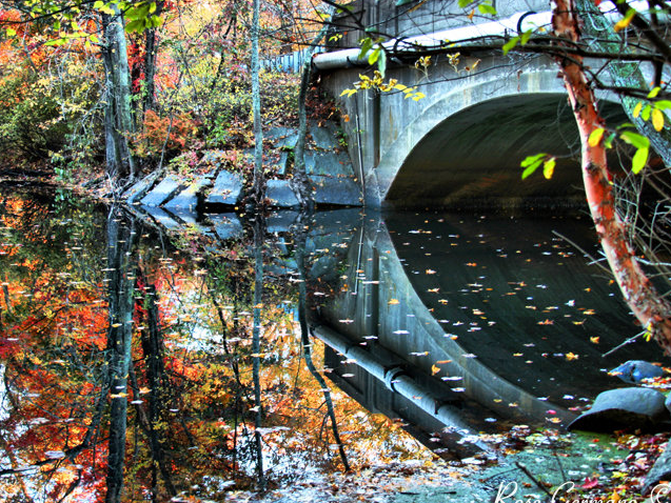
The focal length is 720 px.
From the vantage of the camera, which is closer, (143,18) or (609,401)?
(143,18)

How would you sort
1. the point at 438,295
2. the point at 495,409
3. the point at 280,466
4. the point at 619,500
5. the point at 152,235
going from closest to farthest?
the point at 619,500
the point at 280,466
the point at 495,409
the point at 438,295
the point at 152,235

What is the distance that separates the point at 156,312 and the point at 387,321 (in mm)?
2107

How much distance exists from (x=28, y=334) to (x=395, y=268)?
457 cm

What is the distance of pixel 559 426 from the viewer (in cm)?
406

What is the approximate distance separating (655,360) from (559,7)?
3.65m

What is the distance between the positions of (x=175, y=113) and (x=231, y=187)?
3071 millimetres

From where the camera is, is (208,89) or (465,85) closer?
(465,85)

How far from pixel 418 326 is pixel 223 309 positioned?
1.82 meters

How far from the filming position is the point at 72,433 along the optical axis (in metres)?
3.90

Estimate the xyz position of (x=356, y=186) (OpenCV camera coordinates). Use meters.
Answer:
(0.46, -1.43, 15.82)

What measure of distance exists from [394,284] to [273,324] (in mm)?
2149

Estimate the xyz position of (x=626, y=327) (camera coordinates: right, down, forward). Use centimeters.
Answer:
(252, 66, 629)

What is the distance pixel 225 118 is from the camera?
1686cm

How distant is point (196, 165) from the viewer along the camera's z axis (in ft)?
55.3

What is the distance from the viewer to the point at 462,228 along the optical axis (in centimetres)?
1292

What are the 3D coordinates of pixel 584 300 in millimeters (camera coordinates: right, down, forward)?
(2501, 493, 7291)

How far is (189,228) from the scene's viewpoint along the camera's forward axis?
12716 mm

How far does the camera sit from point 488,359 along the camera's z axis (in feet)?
17.6

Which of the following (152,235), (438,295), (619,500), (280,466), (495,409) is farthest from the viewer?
(152,235)

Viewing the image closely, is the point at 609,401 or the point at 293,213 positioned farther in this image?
the point at 293,213

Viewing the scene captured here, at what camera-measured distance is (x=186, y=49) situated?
54.0ft

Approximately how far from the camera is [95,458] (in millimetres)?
3613
